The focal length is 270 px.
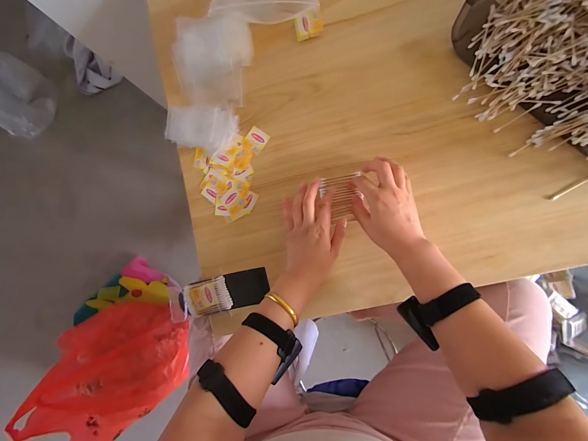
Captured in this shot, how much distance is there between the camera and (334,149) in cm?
47.4

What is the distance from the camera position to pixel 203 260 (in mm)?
498

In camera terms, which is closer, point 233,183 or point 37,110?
point 233,183

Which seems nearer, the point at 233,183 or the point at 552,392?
the point at 552,392

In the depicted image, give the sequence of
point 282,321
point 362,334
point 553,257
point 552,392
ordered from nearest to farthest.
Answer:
1. point 552,392
2. point 282,321
3. point 553,257
4. point 362,334

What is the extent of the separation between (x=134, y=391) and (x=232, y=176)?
74.0cm

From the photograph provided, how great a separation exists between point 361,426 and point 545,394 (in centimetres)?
24.6

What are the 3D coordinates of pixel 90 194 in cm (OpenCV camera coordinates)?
(-94.7, -11.9, 124.1)

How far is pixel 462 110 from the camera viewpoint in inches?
17.45

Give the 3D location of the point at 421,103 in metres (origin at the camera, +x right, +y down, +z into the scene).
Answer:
(0.217, -0.200, 0.454)

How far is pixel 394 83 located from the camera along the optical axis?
1.517 ft

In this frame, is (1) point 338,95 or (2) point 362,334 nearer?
(1) point 338,95

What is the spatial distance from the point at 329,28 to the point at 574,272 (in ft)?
3.155

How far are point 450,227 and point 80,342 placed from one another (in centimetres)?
97.7

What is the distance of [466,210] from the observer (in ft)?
1.435

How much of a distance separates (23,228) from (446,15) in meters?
1.717

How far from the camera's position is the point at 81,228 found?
1.274m

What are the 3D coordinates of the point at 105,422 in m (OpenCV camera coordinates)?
(-0.523, 0.561, 0.738)

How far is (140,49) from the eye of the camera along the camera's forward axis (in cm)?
86.9

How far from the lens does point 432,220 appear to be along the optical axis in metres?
0.442

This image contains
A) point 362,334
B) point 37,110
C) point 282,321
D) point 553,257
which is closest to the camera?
point 282,321

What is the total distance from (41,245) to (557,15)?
187.7cm

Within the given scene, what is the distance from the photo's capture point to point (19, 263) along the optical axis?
1301 millimetres
